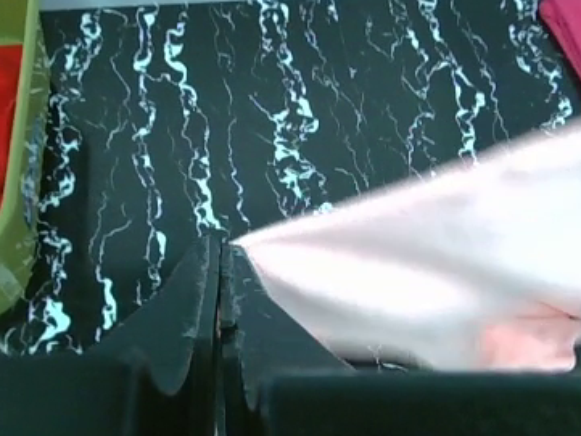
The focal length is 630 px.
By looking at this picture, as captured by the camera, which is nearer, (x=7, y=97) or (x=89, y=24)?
(x=7, y=97)

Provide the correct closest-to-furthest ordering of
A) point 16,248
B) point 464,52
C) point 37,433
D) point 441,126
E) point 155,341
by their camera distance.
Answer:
point 37,433
point 155,341
point 16,248
point 441,126
point 464,52

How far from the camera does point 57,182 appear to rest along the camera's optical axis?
666 mm

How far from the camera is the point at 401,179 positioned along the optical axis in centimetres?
72.3

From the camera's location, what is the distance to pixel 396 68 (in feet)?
2.597

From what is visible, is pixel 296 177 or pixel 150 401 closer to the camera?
pixel 150 401

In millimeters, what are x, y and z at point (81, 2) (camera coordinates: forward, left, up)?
(765, 268, 276)

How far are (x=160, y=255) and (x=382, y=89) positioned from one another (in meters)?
0.341

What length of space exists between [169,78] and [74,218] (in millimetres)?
211

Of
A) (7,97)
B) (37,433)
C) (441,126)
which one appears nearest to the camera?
(37,433)

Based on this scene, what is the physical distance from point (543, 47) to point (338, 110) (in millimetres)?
299

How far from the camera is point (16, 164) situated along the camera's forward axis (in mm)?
495

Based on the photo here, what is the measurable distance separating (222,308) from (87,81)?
0.692m

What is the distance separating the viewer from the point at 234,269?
0.122 m

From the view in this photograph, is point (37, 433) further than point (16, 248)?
No

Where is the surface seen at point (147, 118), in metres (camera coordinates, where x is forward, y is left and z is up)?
(0.717, 0.168, 0.117)

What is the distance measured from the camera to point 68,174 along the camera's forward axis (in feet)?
2.208

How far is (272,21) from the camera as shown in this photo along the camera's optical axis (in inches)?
31.58

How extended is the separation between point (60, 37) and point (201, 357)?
30.07 inches

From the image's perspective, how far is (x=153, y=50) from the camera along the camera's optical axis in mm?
760

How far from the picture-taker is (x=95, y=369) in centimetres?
3.6

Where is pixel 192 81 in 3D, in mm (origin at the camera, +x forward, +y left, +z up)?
(746, 120, 166)

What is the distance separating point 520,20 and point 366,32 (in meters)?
0.216
